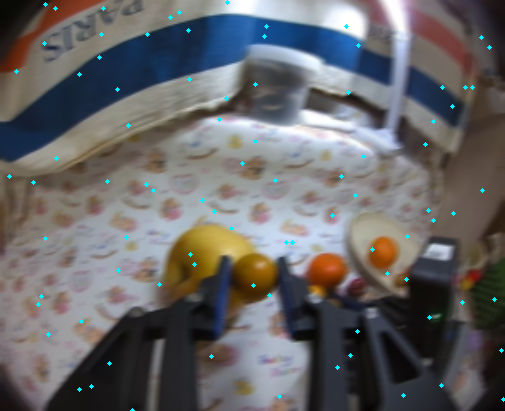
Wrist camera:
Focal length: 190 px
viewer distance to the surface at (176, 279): 14.5 cm
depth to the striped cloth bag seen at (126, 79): 13.0 cm
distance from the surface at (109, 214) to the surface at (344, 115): 46.9 cm
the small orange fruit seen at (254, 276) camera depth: 10.3 cm
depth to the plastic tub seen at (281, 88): 20.8 cm
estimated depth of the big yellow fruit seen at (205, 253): 13.9 cm
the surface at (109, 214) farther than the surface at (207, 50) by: 9.7 cm
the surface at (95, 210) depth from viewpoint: 23.0 cm
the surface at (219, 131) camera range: 21.8 cm
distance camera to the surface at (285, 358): 14.8 cm
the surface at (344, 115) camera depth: 33.4 cm
